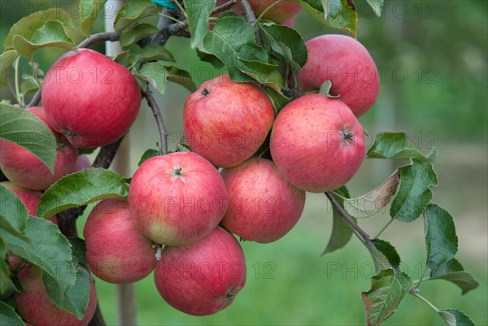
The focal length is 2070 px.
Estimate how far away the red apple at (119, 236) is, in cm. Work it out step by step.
Opposite edges: (118, 198), (118, 284)
Physical size ≈ 6.2 cm
Size in the image = 284 - 198 = 86 px
Depth = focal length * physical size / size in the image = 2070 * 6.2 / 86 = 149.2 cm
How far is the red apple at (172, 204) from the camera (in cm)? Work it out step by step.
Opposite edges: (128, 198), (228, 198)
Physical size ≈ 7.0 cm
Size in the image = 228 - 128 = 100 px
Depth = focal length * physical size / size in the image = 2070 * 7.0 / 100 = 144.9 cm
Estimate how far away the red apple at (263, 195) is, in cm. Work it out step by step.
Opposite edges: (262, 157), (262, 243)
Physical size ≈ 6.2 cm
Size in the image = 243 - 157 = 86 px
Depth = focal length * physical size / size in the image = 2070 * 6.2 / 86 = 149.2 cm
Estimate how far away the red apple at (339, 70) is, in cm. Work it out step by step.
Opposite edges: (356, 40), (357, 117)
Physical size ≈ 5.7 cm
Size in the image = sqrt((357 - 356)^2 + (117 - 40)^2) = 77 px
Depth = focal length * physical size / size in the image = 2070 * 5.7 / 77 = 153.2 cm
